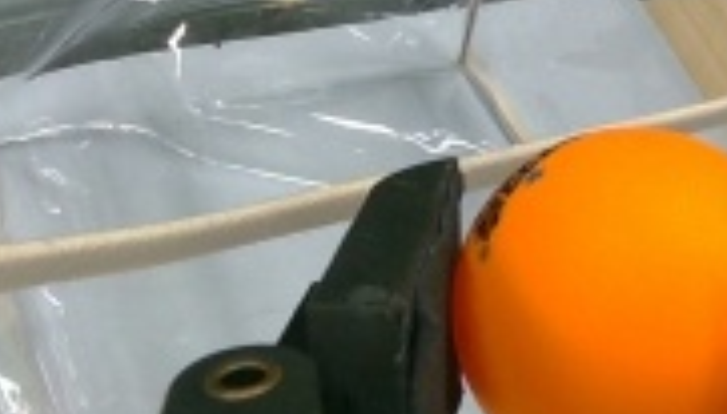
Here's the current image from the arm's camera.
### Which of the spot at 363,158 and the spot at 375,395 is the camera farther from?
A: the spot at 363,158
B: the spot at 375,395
A

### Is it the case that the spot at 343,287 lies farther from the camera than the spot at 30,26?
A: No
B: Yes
A

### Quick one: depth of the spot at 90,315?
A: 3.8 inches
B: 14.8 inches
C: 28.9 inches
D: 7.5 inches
B

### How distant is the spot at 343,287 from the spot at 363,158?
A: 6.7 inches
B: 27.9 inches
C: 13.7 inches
C

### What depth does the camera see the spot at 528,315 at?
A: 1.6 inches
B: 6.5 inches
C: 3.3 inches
C

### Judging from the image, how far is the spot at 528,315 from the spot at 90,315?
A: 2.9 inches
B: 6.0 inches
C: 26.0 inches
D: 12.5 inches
D

